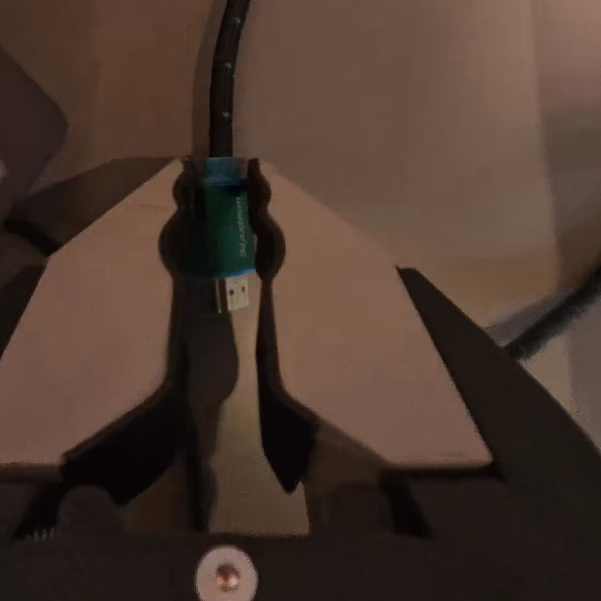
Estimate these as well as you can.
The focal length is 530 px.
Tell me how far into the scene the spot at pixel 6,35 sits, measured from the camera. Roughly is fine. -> 13 centimetres
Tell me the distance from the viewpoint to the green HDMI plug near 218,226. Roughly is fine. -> 14 centimetres
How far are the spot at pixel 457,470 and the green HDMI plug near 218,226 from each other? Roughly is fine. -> 9 centimetres
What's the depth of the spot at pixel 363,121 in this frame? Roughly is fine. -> 17 centimetres
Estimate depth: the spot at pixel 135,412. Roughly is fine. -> 7 centimetres
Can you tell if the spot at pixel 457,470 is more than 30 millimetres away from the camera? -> yes
